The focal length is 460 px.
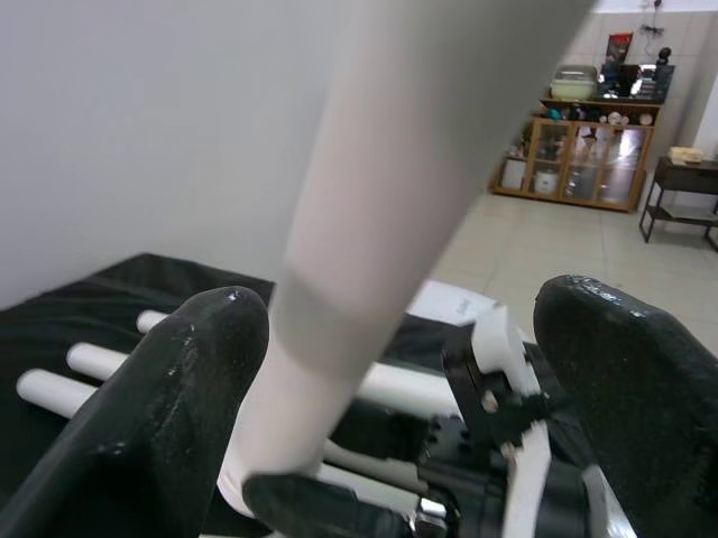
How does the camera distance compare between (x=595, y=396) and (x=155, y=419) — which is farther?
(x=595, y=396)

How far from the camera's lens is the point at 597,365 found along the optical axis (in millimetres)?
81

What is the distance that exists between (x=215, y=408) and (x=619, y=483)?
0.07 m

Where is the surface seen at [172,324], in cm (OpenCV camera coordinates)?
(-3.1, 0.9, 7.4)

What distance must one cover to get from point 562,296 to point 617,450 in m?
0.03

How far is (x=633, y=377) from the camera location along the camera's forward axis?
7.1 centimetres

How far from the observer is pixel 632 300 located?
0.261 ft

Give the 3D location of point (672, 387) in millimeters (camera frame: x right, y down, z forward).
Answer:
(44, 17, 64)

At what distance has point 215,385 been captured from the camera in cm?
7.4

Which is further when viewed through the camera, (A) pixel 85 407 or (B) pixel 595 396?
(B) pixel 595 396

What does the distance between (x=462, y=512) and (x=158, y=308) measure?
44.0 cm

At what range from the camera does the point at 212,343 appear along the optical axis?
0.07 meters

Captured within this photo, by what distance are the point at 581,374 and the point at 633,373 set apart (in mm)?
15

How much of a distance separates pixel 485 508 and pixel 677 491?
4.93 inches

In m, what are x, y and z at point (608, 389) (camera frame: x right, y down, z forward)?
(0.042, 0.021, 0.077)

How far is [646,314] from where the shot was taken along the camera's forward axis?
74 mm

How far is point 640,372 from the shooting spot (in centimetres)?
7.0

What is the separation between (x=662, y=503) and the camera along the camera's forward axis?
65 millimetres

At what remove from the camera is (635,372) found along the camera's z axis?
71mm
